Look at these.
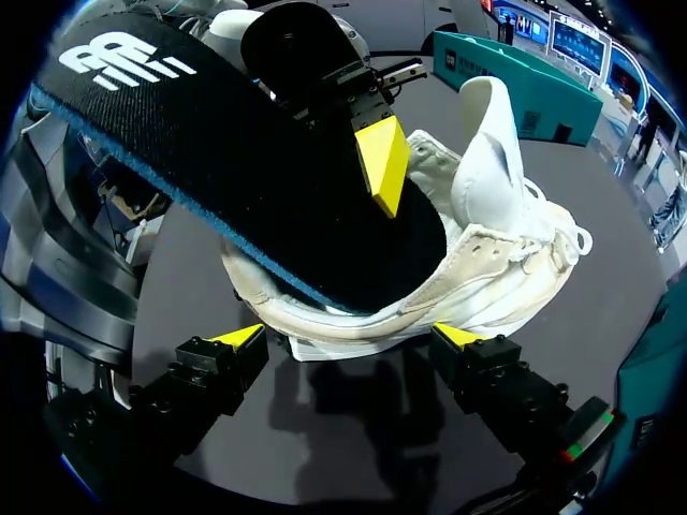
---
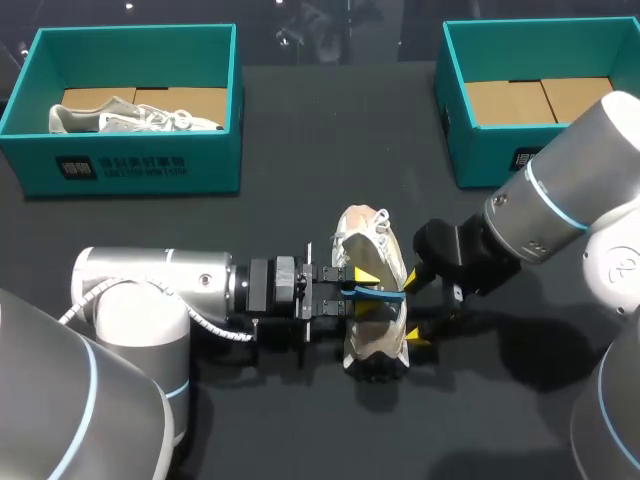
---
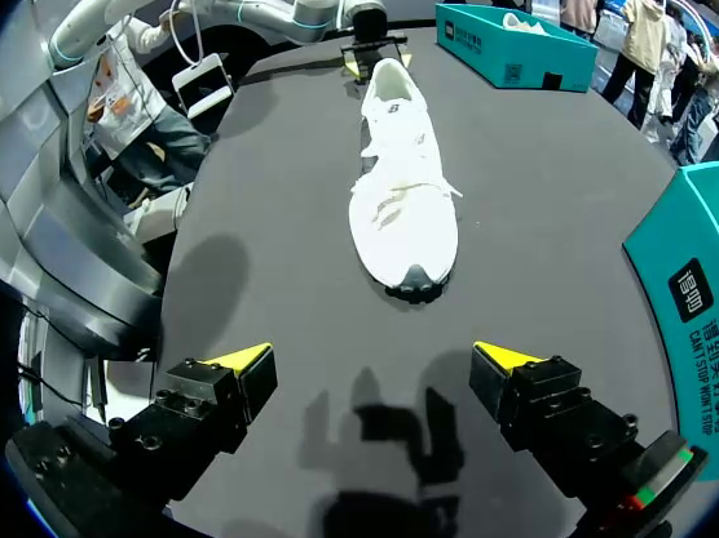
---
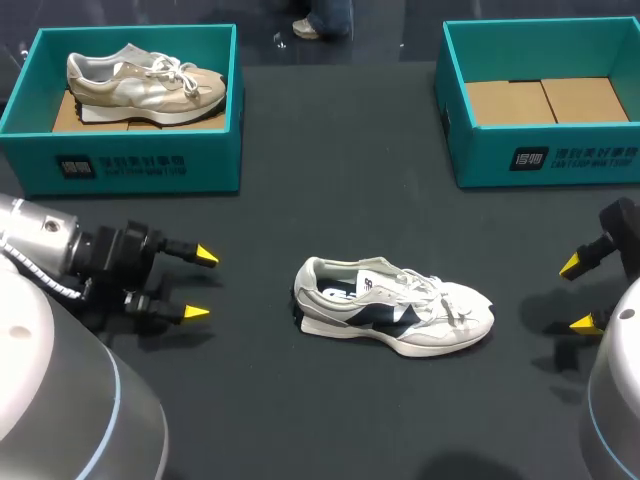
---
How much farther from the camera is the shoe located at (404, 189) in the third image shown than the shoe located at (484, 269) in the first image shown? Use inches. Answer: 5.5 inches
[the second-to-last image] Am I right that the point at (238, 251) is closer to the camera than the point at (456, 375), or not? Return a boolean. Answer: False
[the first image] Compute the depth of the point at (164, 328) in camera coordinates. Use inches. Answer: 7.8 inches
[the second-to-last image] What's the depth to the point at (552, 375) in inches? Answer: 2.6 inches
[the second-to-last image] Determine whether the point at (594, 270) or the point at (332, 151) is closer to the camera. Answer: The point at (594, 270)
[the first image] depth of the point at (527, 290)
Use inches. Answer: 4.6 inches
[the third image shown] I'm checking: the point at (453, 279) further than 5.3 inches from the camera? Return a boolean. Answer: True
